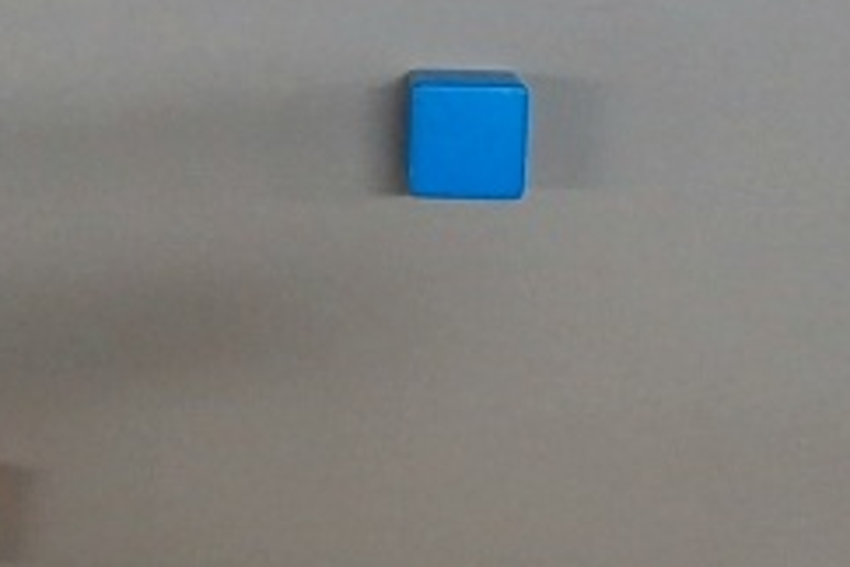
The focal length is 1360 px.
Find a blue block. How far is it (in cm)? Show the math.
Position in the image: (466, 113)
Edges: (466, 71), (466, 197)
Size in pixels = 197 - 71 = 126 px
Real size ~ 5.4 cm
Distance from the camera = focal length * real size / size in pixels = 1360 * 5.4 / 126 = 58.3 cm
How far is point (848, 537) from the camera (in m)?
0.66
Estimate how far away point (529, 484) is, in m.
0.65
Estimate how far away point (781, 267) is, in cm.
63.3
